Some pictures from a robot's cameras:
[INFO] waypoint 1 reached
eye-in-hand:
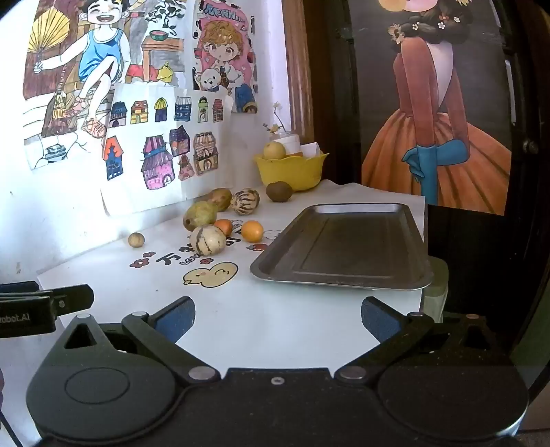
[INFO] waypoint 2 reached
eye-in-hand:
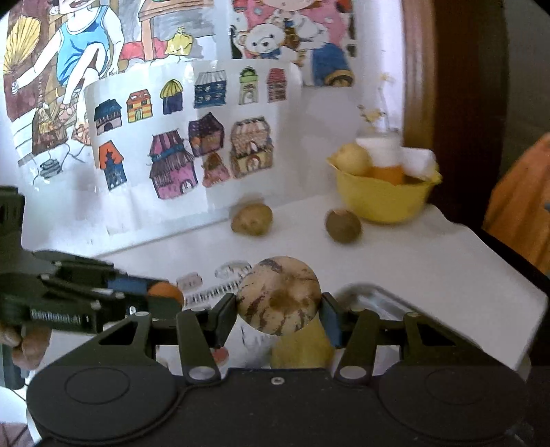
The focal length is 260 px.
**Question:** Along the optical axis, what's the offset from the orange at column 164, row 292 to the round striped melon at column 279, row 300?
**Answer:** Looks like -5.7 centimetres.

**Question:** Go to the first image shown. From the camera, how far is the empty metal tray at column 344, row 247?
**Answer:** Roughly 34.8 centimetres.

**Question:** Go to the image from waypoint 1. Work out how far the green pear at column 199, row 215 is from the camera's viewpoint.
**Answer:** 41.6 centimetres or so.

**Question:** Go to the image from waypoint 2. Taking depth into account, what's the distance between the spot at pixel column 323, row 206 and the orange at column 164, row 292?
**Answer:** Around 37.4 centimetres, point to point.

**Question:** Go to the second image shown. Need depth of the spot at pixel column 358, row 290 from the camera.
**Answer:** Around 30.0 centimetres.

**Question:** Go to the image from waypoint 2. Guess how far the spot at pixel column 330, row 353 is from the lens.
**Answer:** The spot at pixel column 330, row 353 sits about 20.8 centimetres away.

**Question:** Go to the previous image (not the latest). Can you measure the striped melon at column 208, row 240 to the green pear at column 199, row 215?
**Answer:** ~9.4 centimetres

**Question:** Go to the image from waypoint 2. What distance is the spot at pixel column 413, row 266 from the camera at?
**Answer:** Estimated at 33.9 centimetres.

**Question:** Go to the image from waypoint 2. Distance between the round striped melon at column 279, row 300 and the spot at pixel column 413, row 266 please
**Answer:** Around 29.3 centimetres, point to point.

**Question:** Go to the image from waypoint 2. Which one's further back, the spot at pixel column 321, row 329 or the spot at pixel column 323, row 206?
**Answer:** Farther: the spot at pixel column 323, row 206

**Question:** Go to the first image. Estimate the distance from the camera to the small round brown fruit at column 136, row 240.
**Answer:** It's about 38.3 centimetres away.

